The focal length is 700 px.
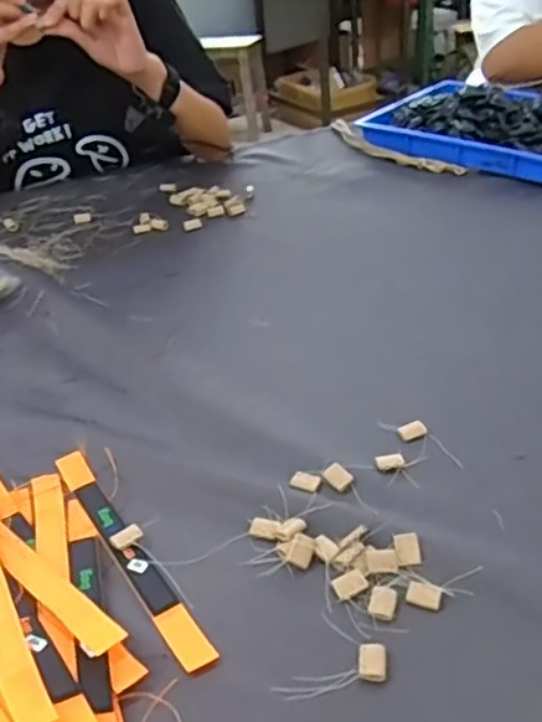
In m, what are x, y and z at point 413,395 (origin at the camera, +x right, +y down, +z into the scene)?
(0.119, 0.029, 0.580)

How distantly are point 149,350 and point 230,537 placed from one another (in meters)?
0.248

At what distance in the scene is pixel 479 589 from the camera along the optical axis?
41.2 centimetres

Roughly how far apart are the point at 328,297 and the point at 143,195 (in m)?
0.374

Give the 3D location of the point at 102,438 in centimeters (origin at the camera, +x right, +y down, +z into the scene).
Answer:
(-13.4, 6.2, 55.7)

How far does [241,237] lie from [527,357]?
37.9 cm

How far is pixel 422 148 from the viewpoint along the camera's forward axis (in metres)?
0.980

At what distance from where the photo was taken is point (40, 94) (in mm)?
948

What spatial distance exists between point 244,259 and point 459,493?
40.1 cm

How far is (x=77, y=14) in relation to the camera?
772 millimetres

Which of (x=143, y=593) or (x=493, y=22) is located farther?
(x=493, y=22)

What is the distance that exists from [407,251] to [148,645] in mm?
503

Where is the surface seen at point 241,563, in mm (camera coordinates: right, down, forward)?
(-19, 131, 447)

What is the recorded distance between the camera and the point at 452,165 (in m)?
0.961

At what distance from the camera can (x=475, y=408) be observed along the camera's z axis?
0.557m

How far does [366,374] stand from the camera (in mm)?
616

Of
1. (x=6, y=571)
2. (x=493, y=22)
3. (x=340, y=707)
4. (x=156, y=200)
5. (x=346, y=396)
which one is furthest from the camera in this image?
(x=493, y=22)

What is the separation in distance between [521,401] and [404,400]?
92mm

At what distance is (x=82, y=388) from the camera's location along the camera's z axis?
0.618 metres

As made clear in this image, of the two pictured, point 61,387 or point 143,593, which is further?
point 61,387

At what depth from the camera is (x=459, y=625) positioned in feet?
1.297

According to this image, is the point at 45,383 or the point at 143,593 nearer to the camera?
the point at 143,593

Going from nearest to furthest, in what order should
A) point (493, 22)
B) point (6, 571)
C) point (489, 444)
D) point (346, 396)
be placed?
point (6, 571)
point (489, 444)
point (346, 396)
point (493, 22)
